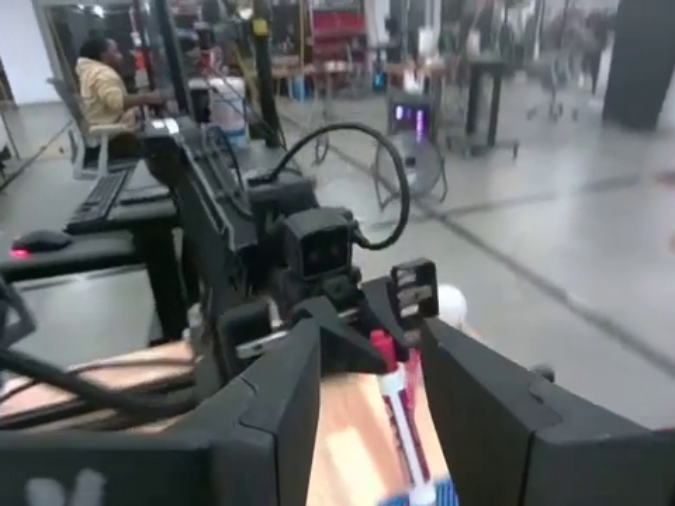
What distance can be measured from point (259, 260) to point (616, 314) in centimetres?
237.7

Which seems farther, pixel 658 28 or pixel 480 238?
pixel 658 28

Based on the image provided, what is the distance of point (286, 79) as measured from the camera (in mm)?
5818

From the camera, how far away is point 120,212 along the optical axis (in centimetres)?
101.9

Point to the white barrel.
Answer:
(407, 422)

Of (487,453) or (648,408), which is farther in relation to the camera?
(648,408)

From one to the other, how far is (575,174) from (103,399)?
14.772 ft

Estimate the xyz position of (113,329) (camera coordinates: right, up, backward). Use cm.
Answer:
(-112.9, -38.5, -225.0)

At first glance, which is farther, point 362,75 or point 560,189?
point 362,75

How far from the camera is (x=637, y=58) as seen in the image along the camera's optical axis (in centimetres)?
501.5

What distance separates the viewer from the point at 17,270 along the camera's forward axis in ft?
3.162

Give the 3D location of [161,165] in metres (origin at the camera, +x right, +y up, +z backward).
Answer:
(-0.231, 0.115, -0.588)

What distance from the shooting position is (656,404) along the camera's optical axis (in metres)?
1.768

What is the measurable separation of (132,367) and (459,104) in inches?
200.68

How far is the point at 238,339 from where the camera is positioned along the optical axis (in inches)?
13.05

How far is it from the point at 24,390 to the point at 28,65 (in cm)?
487.7

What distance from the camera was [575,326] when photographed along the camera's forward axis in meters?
2.217

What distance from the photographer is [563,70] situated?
5.429m
